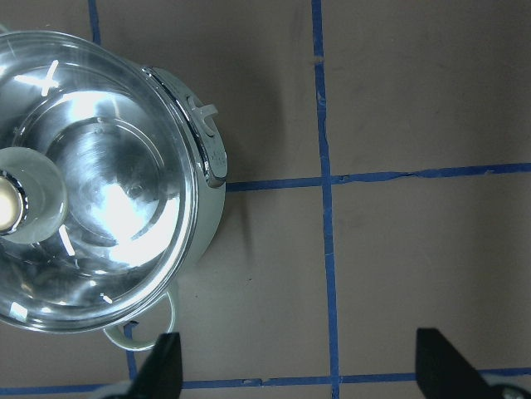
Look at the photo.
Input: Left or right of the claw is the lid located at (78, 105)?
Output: To line up with the lid located at (78, 105), the gripper must shift left.
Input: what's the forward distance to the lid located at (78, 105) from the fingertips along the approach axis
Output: The approach-axis offset between the TCP and the lid located at (78, 105) is 215 millimetres.
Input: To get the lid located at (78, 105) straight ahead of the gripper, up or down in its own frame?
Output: For pointing at the lid located at (78, 105), the required vertical shift in the gripper's frame is up.
